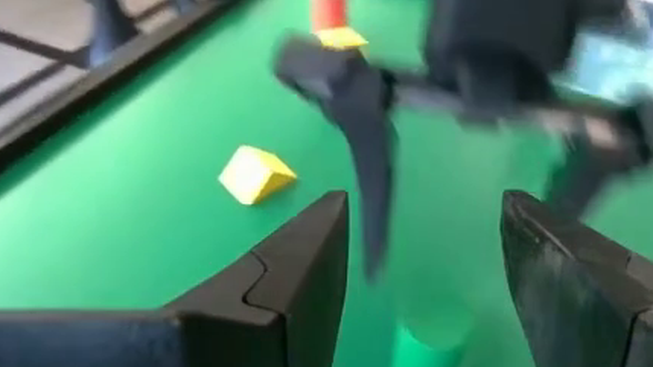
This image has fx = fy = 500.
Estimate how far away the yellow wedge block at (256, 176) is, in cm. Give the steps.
Real span ~ 3.8 cm
Edges: (234, 154), (273, 193)
Span in pixels = sqrt((273 - 234)**2 + (193 - 154)**2) = 55 px
Distance from the camera = focal length * real span / span in pixels = 500 * 3.8 / 55 = 34.5 cm
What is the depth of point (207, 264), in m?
0.290
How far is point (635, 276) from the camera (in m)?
0.068
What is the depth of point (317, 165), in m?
0.360
